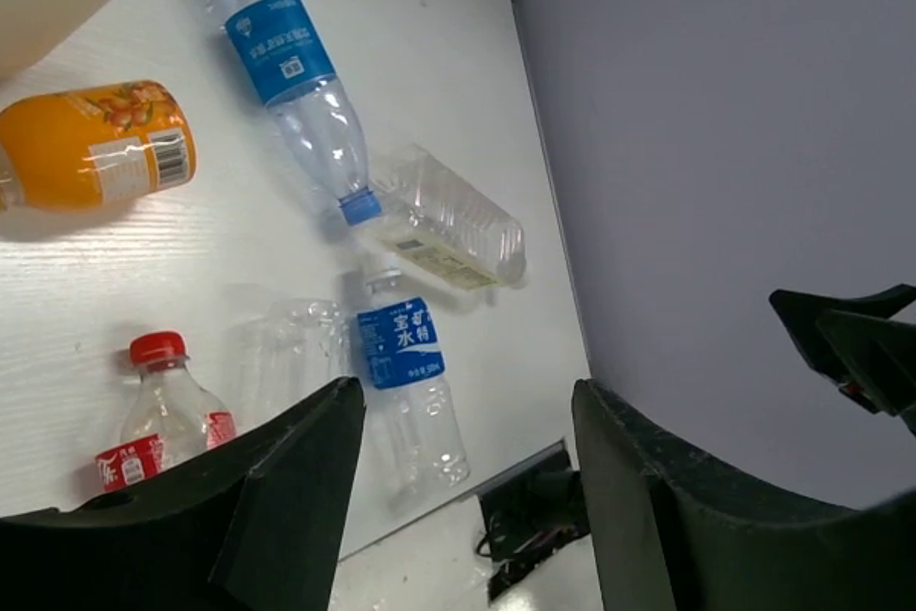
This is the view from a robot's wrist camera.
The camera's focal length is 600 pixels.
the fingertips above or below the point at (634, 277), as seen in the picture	Below
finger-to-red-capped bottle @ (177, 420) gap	26.5 cm
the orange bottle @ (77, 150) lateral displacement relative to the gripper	Left 20.5 cm
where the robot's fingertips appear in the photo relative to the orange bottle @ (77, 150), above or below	Below
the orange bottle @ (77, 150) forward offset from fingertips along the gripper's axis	17.9 cm
